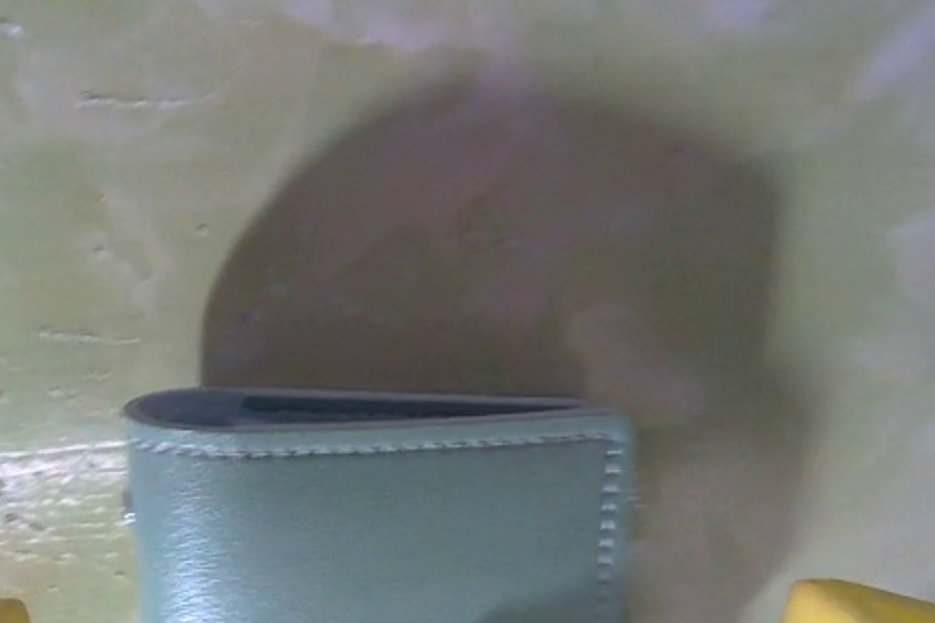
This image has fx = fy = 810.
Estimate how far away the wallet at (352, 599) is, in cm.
12.3
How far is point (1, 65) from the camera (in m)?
0.121
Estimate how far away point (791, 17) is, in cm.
11.9
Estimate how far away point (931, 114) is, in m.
0.122
